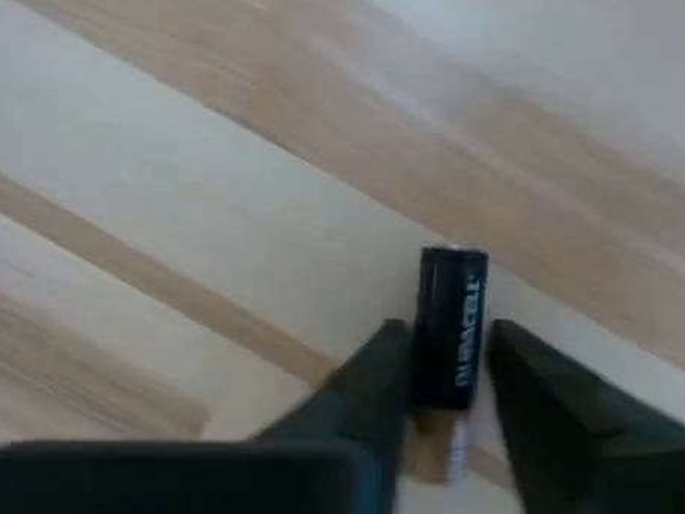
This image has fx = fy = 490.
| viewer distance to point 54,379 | 3.9 inches |
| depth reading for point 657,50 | 3.3 inches |
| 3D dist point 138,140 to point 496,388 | 3.2 inches |
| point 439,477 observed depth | 3.4 inches |
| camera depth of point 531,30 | 3.4 inches |
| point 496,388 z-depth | 3.6 inches |
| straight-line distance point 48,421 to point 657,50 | 5.3 inches |
